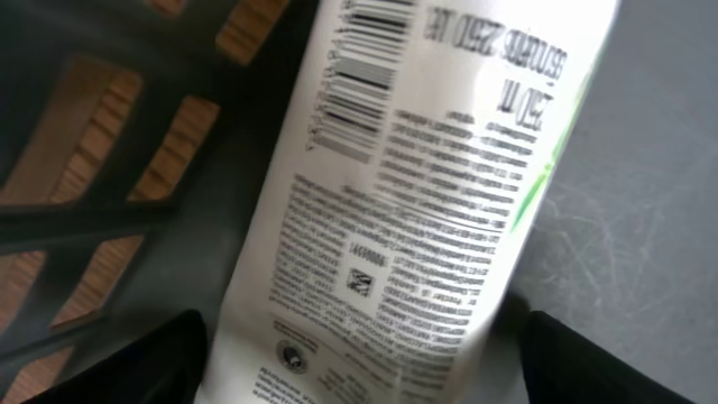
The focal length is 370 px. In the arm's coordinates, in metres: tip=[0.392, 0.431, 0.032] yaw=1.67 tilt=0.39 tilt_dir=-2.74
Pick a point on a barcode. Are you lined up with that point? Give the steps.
Barcode: pixel (370, 40)
Spot straight below the gripper: (356, 332)
Gap right in the image ≈ 0.005 m
Gap up in the image ≈ 0.064 m
Image right, in the arm's axes = (cos(yaw), sin(yaw)) = (cos(1.67), sin(1.67)) = (-0.099, 0.995)
Image up, in the arm's axes = (-sin(yaw), cos(yaw)) = (-0.995, -0.099)
Move = gap right × image right + gap up × image up = 0.005 × (-0.099, 0.995) + 0.064 × (-0.995, -0.099) = (-0.064, -0.001) m
Goal = tip + move = (0.392, 0.431) + (-0.064, -0.001) = (0.328, 0.430) m
Length of the move = √((-0.064)² + (-0.001)²) = 0.064 m
Lined up (within 0.02 m)? 0.064 ≥ 0.02, so no
